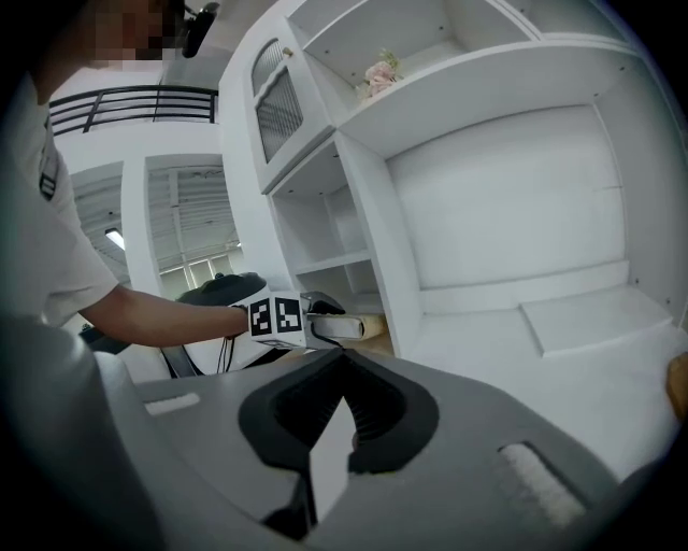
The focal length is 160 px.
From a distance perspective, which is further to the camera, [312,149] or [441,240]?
[441,240]

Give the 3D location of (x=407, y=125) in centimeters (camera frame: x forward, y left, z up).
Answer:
(26.1, -13.4, 31.0)

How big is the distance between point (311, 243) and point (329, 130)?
0.329m

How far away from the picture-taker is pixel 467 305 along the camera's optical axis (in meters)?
0.400

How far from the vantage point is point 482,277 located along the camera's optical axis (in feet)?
1.190

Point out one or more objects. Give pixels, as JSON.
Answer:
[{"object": "book", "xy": [360, 324]}]

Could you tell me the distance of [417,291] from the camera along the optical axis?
0.456 meters

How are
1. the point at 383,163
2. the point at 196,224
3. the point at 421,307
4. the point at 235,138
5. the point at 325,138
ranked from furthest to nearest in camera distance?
the point at 196,224 → the point at 235,138 → the point at 421,307 → the point at 383,163 → the point at 325,138

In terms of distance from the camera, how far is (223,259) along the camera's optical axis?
17.276 feet

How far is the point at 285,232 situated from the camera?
0.446m

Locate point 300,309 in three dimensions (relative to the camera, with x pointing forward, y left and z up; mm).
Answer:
(257, 72, -61)

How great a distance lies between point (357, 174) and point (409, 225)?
246 mm

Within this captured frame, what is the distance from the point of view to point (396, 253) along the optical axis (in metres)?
0.353

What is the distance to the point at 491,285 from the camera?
344 mm

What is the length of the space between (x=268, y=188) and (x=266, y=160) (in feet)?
0.260

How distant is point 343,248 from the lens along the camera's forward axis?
0.618 m

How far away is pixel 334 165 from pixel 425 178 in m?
0.242

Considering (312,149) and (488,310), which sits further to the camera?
(488,310)
